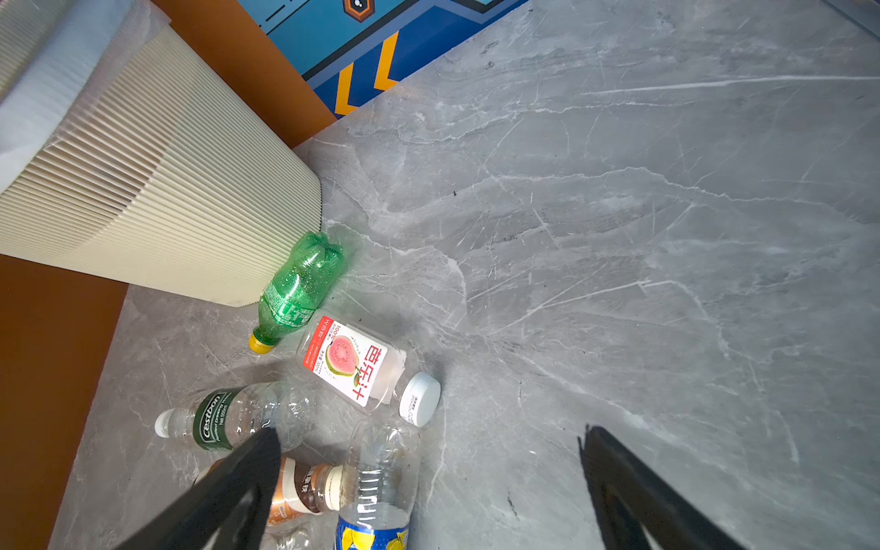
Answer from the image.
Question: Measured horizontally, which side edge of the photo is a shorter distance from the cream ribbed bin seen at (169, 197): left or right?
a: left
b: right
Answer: a

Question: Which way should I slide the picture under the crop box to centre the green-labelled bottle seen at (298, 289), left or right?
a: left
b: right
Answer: b

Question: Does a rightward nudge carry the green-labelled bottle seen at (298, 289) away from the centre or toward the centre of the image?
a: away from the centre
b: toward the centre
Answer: b

